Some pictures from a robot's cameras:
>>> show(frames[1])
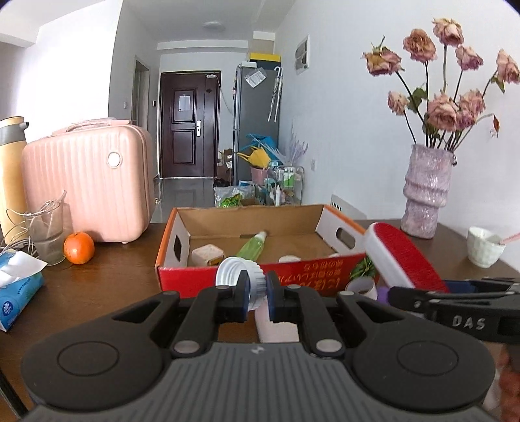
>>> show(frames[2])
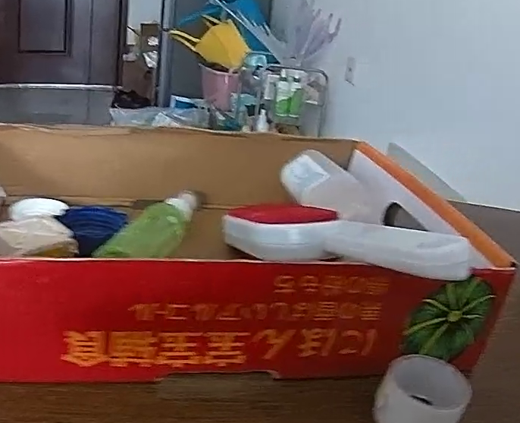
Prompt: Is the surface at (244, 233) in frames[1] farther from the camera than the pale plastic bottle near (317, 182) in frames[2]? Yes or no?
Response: yes

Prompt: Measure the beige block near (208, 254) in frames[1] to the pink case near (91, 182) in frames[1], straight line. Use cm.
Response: 26.7

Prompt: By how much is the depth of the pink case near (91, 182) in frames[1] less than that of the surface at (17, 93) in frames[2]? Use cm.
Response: 378.9

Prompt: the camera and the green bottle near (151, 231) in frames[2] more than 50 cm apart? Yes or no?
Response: no

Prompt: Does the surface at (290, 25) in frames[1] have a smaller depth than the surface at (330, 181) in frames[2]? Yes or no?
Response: no

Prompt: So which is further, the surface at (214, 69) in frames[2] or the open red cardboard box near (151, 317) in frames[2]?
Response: surface at (214, 69) in frames[2]

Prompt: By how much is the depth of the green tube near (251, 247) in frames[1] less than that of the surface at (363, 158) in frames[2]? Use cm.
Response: 6.4

